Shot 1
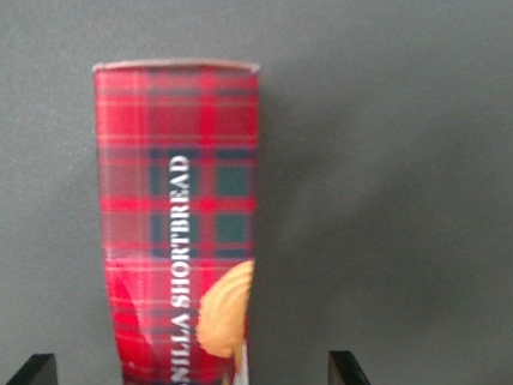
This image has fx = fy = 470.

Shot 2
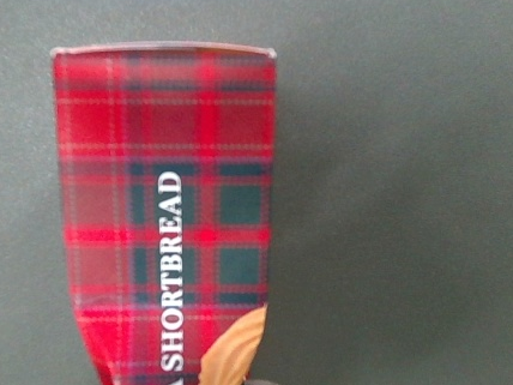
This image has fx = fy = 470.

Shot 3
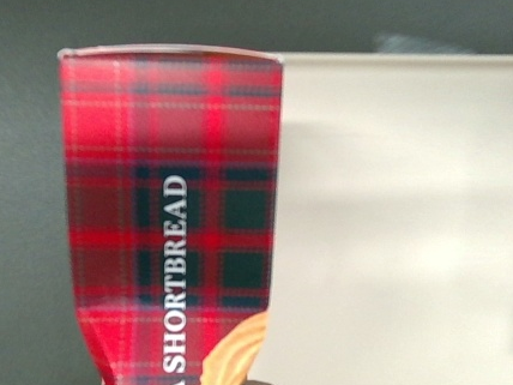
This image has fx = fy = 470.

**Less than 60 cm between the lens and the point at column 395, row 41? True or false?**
True.

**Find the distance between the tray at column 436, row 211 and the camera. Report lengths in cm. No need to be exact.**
31 cm.

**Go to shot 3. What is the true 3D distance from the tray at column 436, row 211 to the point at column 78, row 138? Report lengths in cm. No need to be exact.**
Around 27 cm.

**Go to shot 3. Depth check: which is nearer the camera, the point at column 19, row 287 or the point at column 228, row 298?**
The point at column 228, row 298.

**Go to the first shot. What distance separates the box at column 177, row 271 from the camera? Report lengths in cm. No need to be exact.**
Roughly 13 cm from the viewpoint.

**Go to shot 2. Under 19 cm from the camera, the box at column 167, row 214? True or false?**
True.

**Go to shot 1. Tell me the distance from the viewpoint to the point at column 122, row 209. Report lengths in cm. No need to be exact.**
13 cm.

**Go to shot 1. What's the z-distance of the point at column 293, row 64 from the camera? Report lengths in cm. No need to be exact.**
It's 21 cm away.

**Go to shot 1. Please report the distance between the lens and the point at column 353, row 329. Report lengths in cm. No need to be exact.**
About 24 cm from the camera.

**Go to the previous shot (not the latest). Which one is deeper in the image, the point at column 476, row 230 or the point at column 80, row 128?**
The point at column 476, row 230.

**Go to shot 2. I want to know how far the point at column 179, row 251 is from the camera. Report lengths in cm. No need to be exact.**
Roughly 8 cm.

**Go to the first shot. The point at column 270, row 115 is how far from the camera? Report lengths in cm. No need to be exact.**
Somewhere near 22 cm.

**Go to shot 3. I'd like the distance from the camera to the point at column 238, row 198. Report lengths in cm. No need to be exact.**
Close to 9 cm.

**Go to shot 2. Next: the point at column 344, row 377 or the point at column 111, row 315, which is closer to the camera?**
The point at column 111, row 315 is the nearer one.

